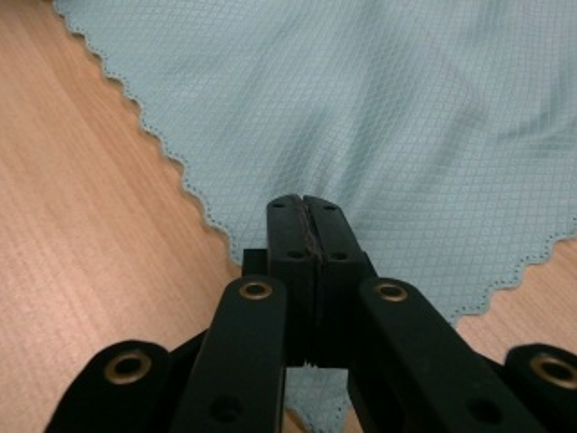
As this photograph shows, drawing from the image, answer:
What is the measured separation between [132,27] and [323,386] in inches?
5.81

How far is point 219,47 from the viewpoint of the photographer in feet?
0.498

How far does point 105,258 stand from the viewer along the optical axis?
11.2cm

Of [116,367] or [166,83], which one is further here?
[166,83]

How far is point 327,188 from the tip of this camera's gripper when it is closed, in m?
0.024

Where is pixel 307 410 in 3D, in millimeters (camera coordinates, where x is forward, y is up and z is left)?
(89, -44, -4)

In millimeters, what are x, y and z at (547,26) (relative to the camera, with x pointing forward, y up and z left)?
(172, 81, -110)

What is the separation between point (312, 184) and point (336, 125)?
0.026m

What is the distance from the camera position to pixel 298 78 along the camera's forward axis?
148mm

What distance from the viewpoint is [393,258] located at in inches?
4.69

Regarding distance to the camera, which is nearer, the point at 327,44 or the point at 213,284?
the point at 213,284

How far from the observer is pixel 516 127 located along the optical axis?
146mm

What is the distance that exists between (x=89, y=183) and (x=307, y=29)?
4.09 inches

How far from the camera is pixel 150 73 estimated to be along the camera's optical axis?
14.3 centimetres

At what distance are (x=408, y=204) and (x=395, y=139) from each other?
2.5 centimetres

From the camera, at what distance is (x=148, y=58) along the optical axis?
146 mm

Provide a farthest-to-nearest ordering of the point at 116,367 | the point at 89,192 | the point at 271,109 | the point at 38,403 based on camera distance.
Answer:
the point at 271,109, the point at 89,192, the point at 38,403, the point at 116,367

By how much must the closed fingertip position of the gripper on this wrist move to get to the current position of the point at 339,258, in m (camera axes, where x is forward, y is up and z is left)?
(-0.034, -0.002, -0.007)

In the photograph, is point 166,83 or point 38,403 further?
point 166,83

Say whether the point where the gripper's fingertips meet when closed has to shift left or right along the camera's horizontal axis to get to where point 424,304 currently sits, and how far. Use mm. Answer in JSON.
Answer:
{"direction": "right", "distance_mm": 20}

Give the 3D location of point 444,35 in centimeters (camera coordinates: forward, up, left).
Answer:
(16.4, 7.5, -6.4)

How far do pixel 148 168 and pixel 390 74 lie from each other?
97 mm

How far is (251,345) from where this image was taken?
57 mm

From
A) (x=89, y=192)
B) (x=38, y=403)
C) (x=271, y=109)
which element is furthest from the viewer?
(x=271, y=109)

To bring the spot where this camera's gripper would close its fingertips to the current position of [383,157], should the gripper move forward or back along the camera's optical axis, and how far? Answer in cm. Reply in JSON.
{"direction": "forward", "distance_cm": 2.2}

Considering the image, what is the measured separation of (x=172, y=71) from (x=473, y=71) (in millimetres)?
116

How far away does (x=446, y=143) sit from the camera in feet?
0.459
